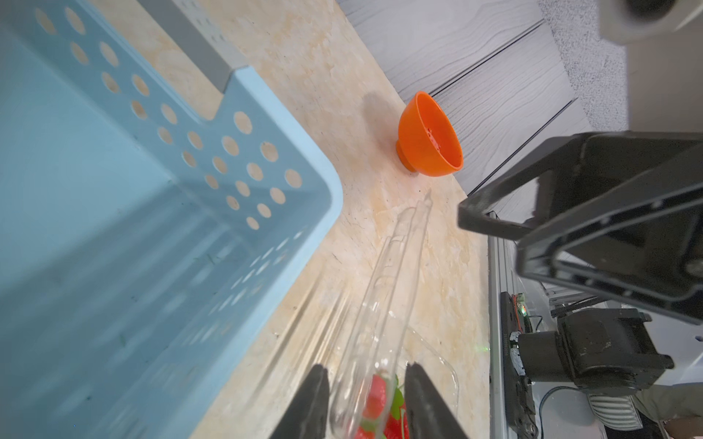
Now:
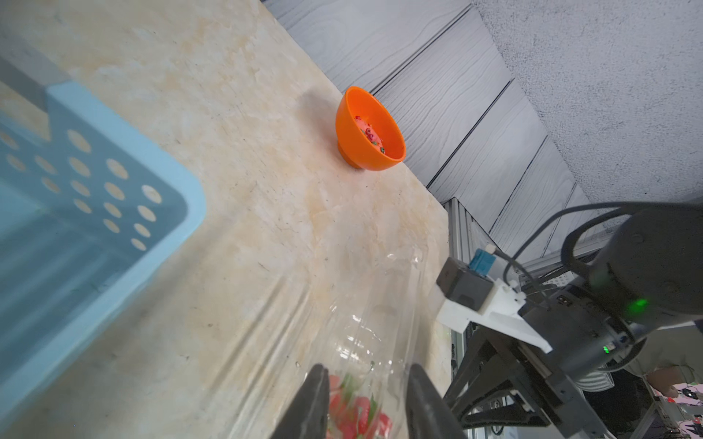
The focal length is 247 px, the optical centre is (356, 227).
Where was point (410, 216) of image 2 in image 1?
[456, 226]
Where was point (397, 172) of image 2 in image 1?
[445, 179]
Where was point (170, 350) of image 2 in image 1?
[264, 326]
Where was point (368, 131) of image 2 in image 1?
[429, 136]
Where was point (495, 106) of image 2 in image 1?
[552, 124]
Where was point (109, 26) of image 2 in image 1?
[220, 15]
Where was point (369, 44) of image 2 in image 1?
[431, 49]
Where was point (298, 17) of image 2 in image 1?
[365, 17]
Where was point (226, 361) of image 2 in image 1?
[306, 344]
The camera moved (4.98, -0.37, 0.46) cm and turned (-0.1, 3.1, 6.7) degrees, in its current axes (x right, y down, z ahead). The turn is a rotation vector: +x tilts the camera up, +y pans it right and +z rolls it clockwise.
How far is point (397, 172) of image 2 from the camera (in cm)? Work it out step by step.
Same point in image 1: (445, 179)
Lens distortion: small
Corrected for the turn = (445, 179) rotated by (0.1, -3.1, -6.7) degrees = (424, 170)
Disparity in x = 424 - 397 = 27 px
Pixels from centre = 424 - 356 = 68 px
Depth = (focal length × move right - pixels from centre × move ahead) / disparity = (247 × 4.98 - 68 × 0.46) / 27 = (1230.06 - 31.28) / 27 = 1198.78 / 27 = 44.4 cm
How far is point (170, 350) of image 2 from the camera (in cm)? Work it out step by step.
Same point in image 1: (264, 326)
Lens distortion: small, but non-square pixels can throw off triangulation
Depth by eye ≈ 13.9 cm
